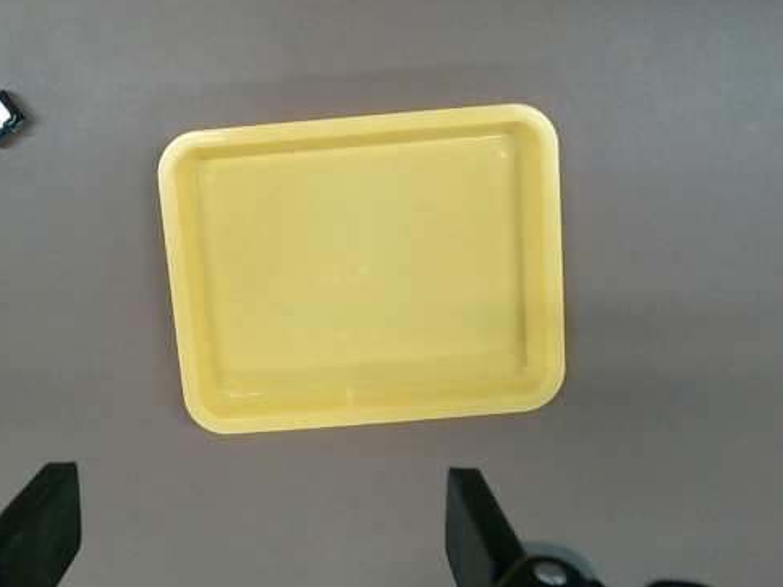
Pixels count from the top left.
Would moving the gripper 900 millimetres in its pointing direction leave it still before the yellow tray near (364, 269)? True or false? False
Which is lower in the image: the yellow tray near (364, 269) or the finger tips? The finger tips
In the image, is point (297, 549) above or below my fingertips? Below
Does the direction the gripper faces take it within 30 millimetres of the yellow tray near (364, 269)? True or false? False
